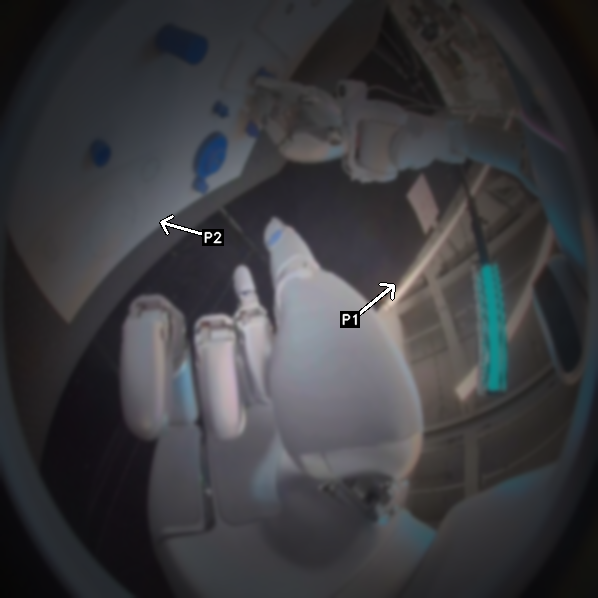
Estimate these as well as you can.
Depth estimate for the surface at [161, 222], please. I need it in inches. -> 7.6
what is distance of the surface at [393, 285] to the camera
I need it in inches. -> 43.1
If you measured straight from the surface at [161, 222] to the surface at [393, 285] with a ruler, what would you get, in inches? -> 50.6
